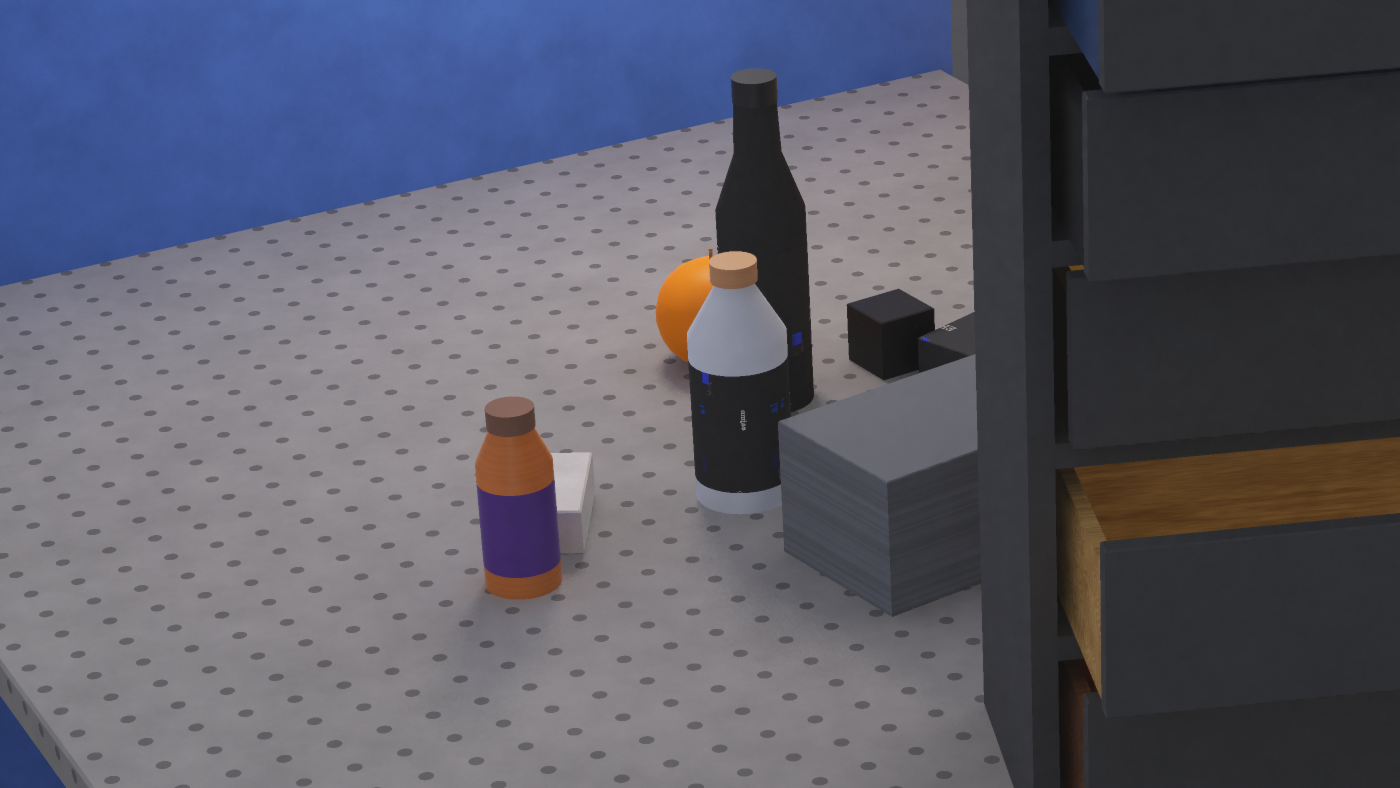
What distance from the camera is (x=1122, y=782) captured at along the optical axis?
6.254 feet

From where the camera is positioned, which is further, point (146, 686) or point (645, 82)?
point (645, 82)

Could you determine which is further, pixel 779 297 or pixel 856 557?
pixel 779 297

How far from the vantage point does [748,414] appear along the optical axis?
231.7cm

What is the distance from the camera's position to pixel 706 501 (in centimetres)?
235.5

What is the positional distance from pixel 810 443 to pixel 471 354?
43.3cm

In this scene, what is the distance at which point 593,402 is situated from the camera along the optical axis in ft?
8.241

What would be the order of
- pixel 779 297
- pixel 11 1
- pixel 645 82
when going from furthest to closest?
pixel 645 82
pixel 11 1
pixel 779 297

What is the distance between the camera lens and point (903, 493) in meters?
2.182

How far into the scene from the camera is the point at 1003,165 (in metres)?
1.862

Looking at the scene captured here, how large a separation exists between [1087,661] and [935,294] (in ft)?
2.595

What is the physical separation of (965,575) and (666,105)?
83.2 centimetres

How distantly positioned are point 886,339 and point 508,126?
518mm

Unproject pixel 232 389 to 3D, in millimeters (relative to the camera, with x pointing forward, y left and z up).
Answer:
(2564, 325, 3)

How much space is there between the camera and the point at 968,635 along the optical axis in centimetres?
218.4

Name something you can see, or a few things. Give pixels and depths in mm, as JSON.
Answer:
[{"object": "bottle", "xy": [517, 504], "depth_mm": 2229}]

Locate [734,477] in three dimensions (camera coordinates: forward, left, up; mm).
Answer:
(2335, -22, -53)

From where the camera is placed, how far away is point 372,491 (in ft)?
7.889
